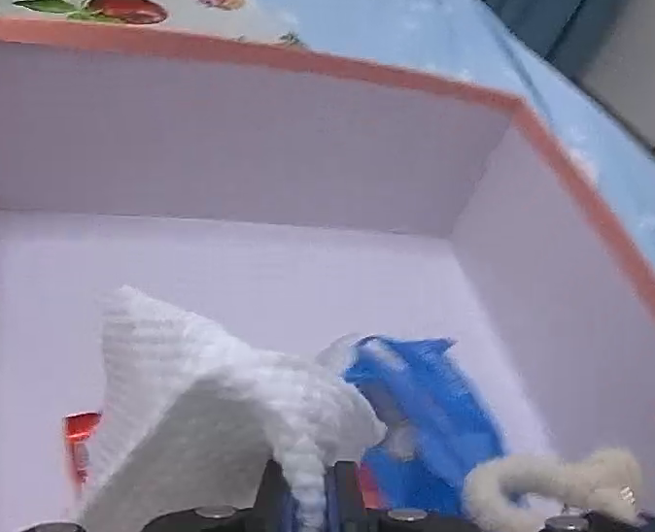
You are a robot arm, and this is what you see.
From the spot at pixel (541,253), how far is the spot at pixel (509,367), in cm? 6.9 centimeters
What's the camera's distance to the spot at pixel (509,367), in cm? 41.2 centimeters
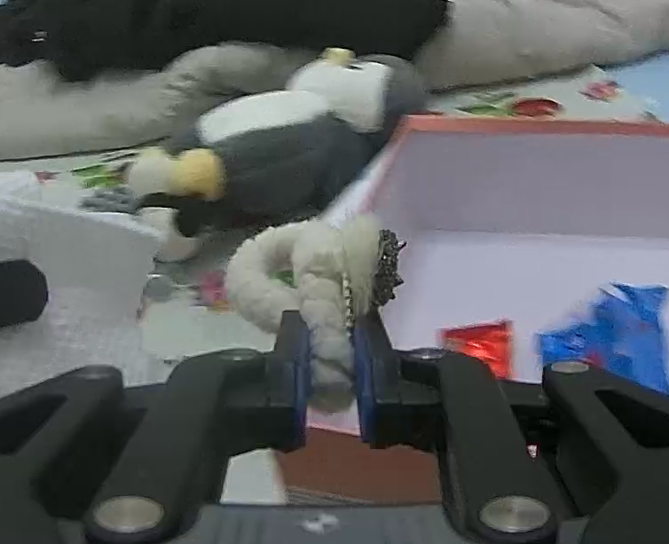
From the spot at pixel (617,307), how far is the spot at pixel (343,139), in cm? 33.3 centimeters
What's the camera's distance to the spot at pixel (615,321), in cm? 41.4 centimeters
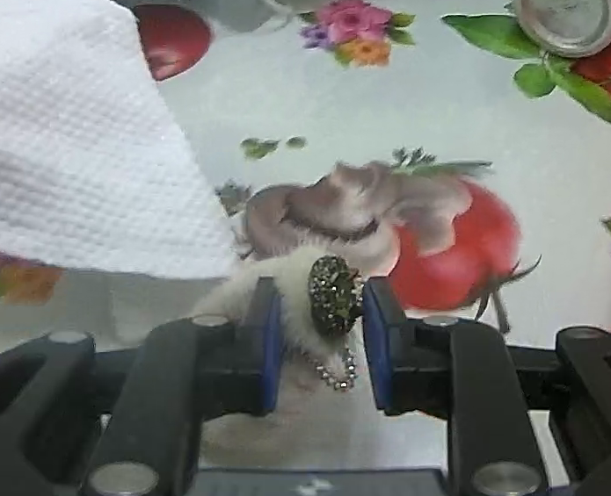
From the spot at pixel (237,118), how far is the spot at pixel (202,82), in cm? 2.9 centimeters
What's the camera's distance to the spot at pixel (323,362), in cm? 15.6 centimeters
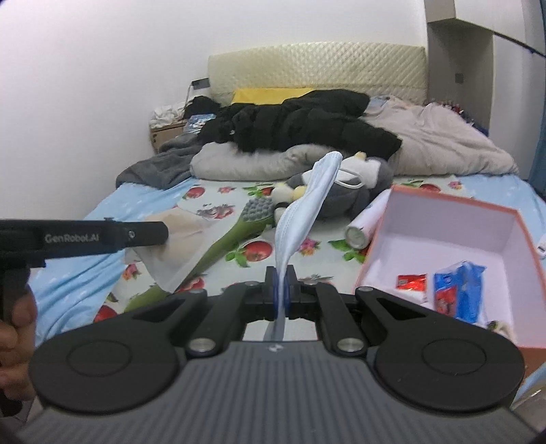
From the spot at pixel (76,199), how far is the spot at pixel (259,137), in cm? 121.8 centimeters
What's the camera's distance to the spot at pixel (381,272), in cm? 44.2 centimeters
